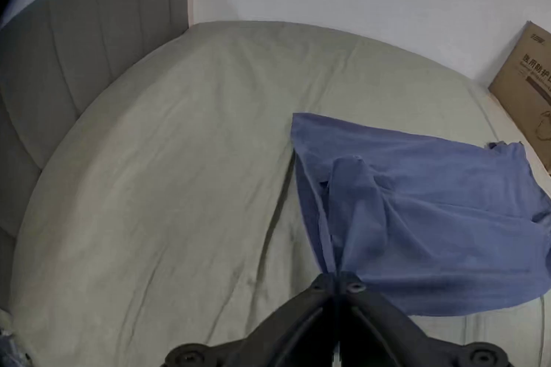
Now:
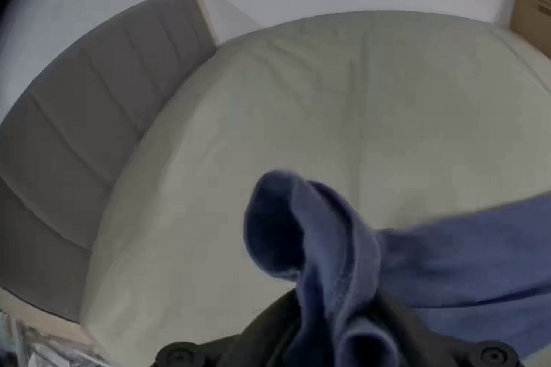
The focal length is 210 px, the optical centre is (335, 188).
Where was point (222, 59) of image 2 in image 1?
[184, 45]
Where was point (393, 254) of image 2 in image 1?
hidden
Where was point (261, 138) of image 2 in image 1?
[173, 177]
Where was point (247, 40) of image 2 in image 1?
[217, 30]
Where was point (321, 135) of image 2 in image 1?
[232, 196]
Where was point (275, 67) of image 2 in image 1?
[222, 78]
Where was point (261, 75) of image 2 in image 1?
[205, 84]
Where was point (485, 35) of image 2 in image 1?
[461, 97]
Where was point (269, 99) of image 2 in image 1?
[198, 122]
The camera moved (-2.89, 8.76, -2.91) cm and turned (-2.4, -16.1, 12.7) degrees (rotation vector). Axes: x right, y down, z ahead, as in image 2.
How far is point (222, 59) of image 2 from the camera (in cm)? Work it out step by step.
Match in image 1: (184, 45)
Lens distortion: too large to triangulate
Depth ≈ 59.2 cm
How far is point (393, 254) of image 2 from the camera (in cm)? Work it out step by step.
Match in image 1: hidden, so can't triangulate
Depth ≈ 17.6 cm
